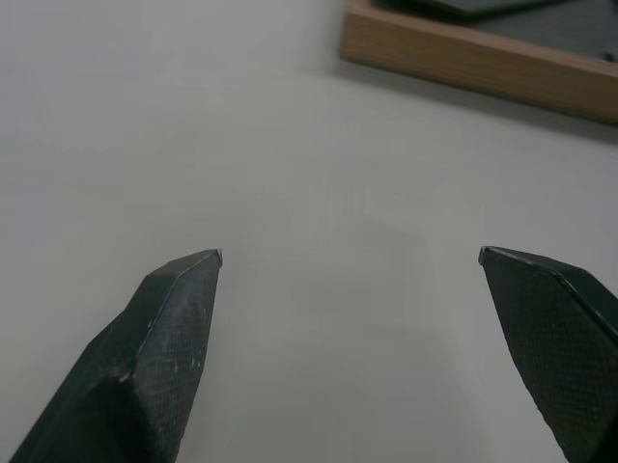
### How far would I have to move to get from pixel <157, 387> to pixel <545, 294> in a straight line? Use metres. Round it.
0.07 metres

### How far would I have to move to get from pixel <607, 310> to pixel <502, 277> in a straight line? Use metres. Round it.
0.03 metres

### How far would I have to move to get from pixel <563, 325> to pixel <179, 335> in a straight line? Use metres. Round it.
0.07 metres

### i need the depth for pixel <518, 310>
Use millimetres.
85 millimetres

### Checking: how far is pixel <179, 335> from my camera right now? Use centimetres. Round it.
7 centimetres

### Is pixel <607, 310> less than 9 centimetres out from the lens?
Yes

